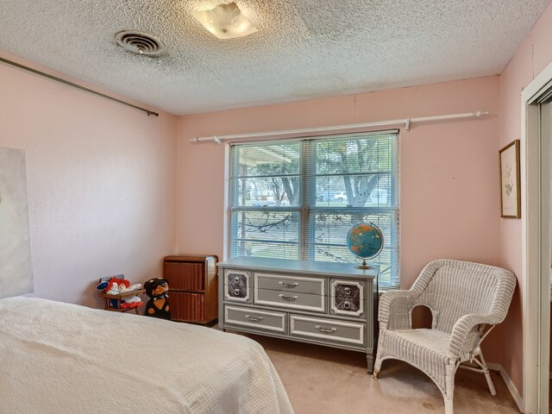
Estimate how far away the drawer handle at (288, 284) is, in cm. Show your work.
Edge pixels: (278, 283), (298, 285)
Real size ~ 17.2 cm
Apparent size = sqrt((298 - 278)**2 + (285 - 283)**2) = 20 px
Focal length ~ 330 px
Distance = focal length * real size / apparent size = 330 * 17.2 / 20 = 283.8 cm
